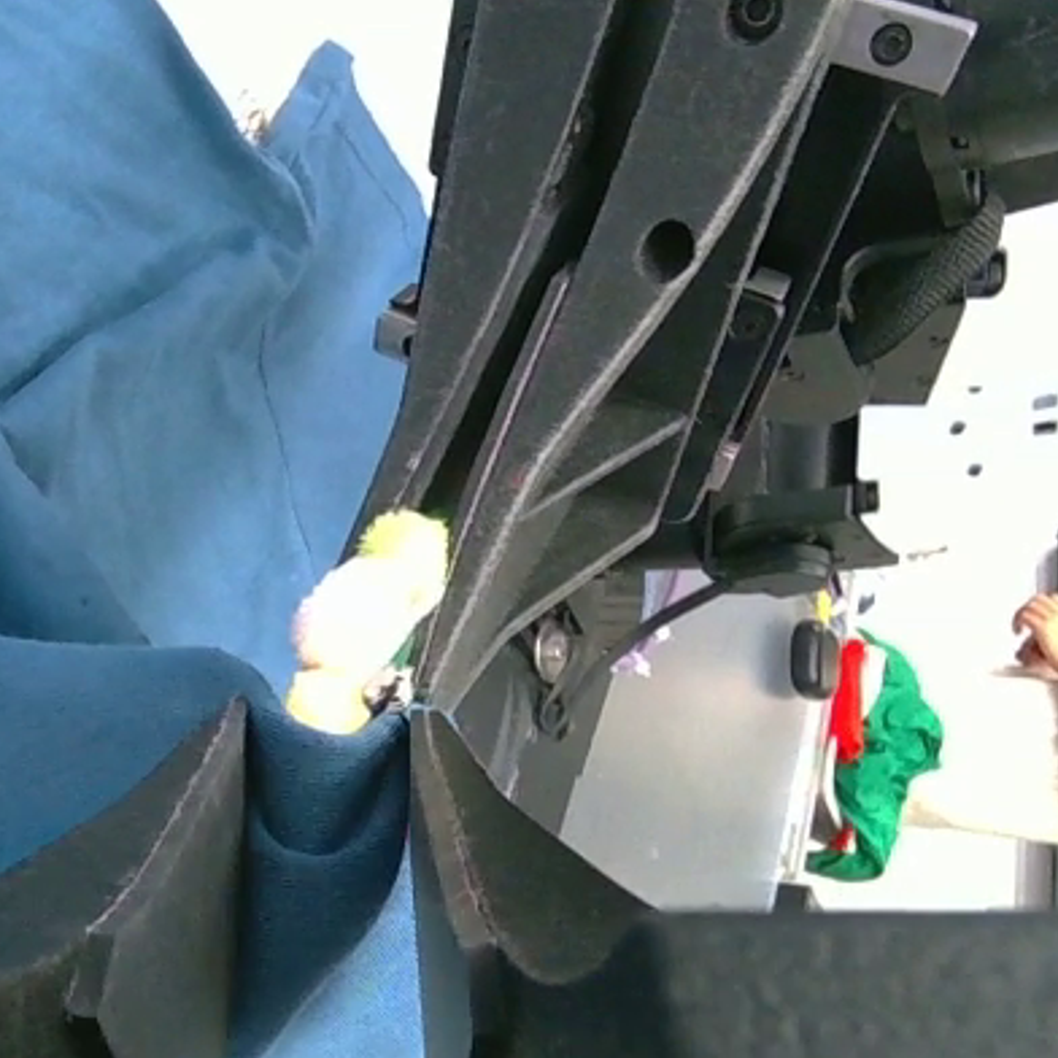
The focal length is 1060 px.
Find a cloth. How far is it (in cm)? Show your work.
Location: (902, 732)
Endpoints: (855, 881), (911, 664)
Span in the image = √((911 - 855)² + (881 - 664)²) = 224 px
Real span ≈ 25.1 cm
Distance = focal length · real span / span in the image = 1060 · 25.1 / 224 = 118.8 cm
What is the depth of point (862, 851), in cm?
116.4
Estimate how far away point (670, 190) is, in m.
0.156
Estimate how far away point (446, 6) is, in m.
0.440
